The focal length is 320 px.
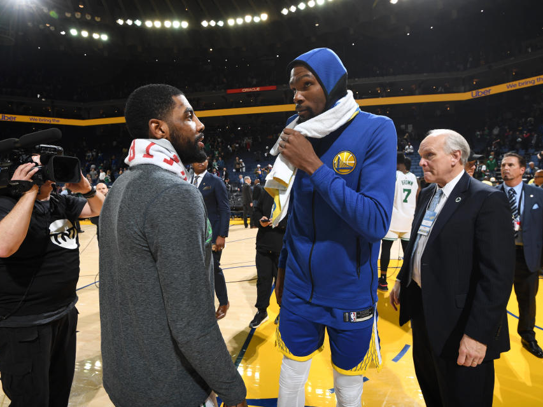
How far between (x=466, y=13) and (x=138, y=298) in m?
30.0

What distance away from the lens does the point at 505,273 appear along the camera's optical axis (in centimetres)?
166

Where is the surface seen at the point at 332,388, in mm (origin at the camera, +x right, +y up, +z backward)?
(513, -1565, -2675)

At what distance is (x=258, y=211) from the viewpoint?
4.35 m

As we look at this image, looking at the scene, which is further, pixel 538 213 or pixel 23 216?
pixel 538 213

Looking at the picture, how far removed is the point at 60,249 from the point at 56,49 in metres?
27.4

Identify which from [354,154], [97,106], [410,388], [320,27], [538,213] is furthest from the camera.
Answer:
[97,106]

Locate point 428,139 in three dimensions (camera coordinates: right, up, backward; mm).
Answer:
(982, 401, -2007)

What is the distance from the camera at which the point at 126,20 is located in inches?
820

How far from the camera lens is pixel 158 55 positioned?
79.8ft

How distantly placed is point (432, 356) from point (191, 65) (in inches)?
1270

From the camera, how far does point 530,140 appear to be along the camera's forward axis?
19.2 meters

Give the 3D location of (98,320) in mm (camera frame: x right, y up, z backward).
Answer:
(-2347, -1582, -4188)

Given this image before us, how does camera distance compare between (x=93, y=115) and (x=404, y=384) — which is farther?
(x=93, y=115)

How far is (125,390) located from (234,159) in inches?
934

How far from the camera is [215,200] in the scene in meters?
4.30

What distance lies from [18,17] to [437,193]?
86.6ft

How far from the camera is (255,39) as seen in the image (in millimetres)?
23082

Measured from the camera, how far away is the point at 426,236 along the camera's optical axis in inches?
78.0

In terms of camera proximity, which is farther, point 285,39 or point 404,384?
point 285,39

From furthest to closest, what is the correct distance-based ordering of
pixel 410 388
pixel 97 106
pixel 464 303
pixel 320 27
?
1. pixel 97 106
2. pixel 320 27
3. pixel 410 388
4. pixel 464 303

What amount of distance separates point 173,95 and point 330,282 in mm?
1047

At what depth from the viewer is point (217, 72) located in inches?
1143
